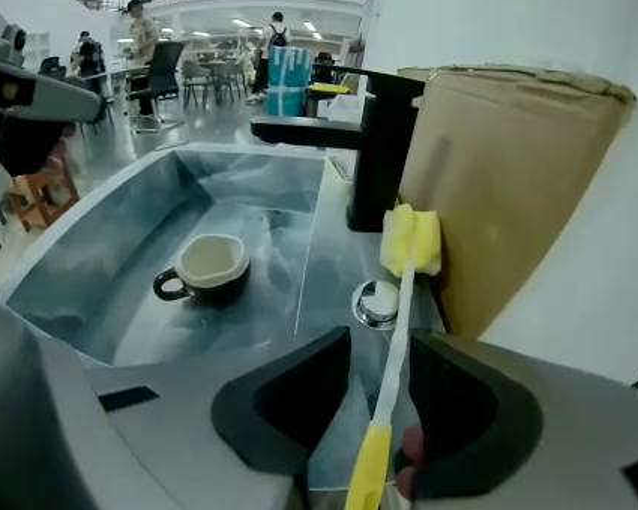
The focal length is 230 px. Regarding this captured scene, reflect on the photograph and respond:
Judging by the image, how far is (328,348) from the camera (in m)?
0.09

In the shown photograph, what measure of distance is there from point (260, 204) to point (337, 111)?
90.8cm

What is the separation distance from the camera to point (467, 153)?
0.555 feet

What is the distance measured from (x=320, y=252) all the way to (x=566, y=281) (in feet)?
0.69

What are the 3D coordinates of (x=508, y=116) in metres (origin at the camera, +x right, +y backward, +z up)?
(0.138, -0.109, 0.102)

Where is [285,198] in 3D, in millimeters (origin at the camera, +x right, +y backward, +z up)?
(-76, -505, 123)

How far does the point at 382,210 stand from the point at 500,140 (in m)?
0.15

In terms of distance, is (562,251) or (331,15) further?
(331,15)

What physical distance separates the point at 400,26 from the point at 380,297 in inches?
37.02

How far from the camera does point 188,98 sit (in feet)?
10.51

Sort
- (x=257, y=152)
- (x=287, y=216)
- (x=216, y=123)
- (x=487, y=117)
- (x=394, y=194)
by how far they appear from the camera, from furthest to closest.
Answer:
(x=216, y=123) → (x=287, y=216) → (x=257, y=152) → (x=394, y=194) → (x=487, y=117)

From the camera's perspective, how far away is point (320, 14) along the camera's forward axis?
3.92 meters

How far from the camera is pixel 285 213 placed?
20.37 inches

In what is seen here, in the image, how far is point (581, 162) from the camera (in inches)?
2.34

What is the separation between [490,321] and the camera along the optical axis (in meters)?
0.15

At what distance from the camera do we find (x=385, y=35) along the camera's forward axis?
800 mm

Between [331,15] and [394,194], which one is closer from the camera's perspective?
[394,194]

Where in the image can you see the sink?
[98,278]
